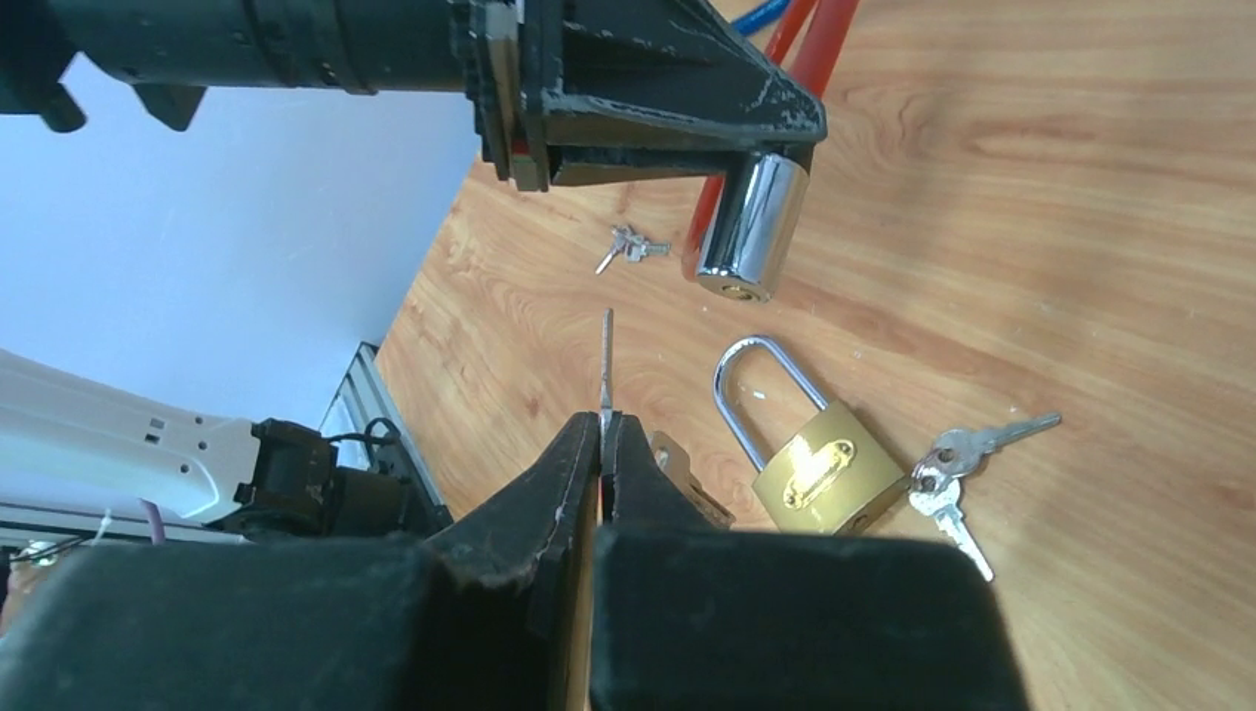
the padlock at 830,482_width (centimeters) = 4.7
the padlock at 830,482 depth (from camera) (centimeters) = 25.8
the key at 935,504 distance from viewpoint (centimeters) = 23.8
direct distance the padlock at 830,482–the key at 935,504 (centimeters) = 3.9
